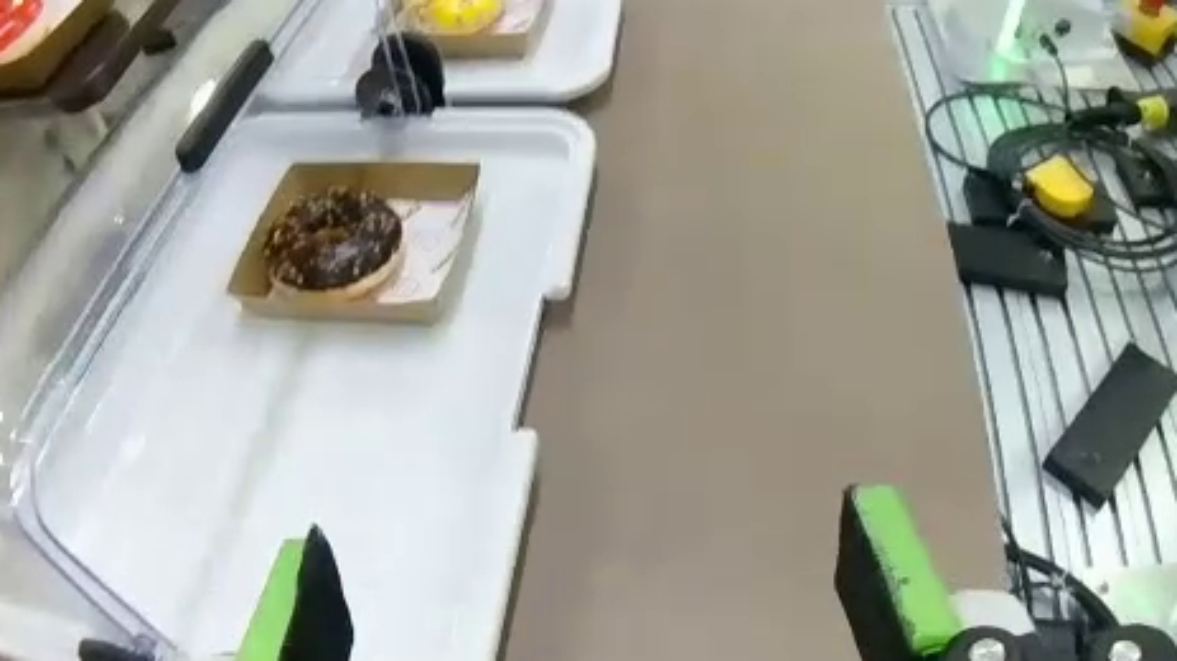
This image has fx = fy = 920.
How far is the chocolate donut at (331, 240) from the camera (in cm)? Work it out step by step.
Physical size ≈ 9.0 cm
Opposite edges: (265, 260), (398, 216)
Size in the image = sqrt((398 - 265)^2 + (260 - 216)^2) = 140 px
Depth = focal length * physical size / size in the image = 920 * 9.0 / 140 = 59.1 cm
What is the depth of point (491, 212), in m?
0.623
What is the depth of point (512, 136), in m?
0.660
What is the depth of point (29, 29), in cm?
55.1
